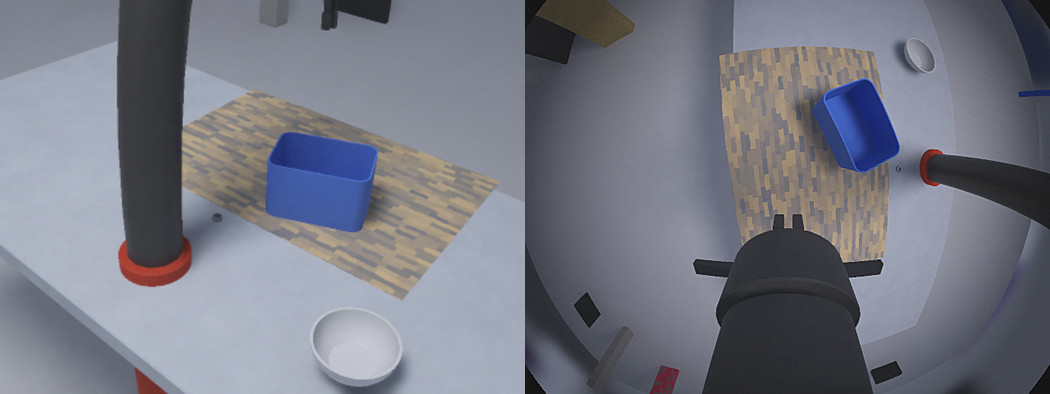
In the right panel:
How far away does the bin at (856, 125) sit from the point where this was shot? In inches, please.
About 13.7 inches.
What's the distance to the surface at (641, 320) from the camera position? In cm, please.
About 119.7 centimeters.
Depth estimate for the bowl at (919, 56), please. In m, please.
About 0.310 meters.
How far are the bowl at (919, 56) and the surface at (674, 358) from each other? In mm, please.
About 2851 millimeters.
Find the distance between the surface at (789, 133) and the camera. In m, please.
About 0.346 meters.
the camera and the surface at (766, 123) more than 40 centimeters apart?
No.
